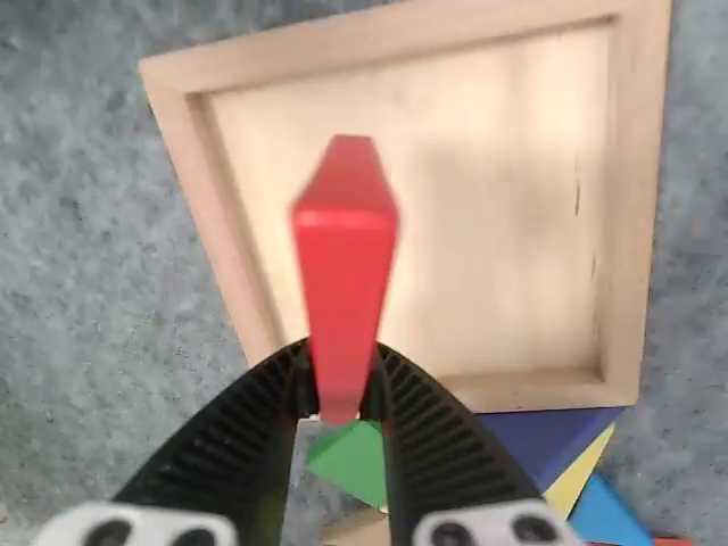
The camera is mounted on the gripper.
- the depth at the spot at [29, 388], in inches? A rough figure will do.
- Looks like 8 in.
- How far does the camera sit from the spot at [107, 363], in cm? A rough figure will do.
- I'd say 19 cm.
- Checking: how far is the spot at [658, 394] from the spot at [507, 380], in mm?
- Straight line: 51 mm.
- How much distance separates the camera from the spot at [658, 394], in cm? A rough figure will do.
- It's about 17 cm away.
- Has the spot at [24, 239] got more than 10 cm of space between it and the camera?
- Yes
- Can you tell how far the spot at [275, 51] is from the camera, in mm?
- Looks like 130 mm.
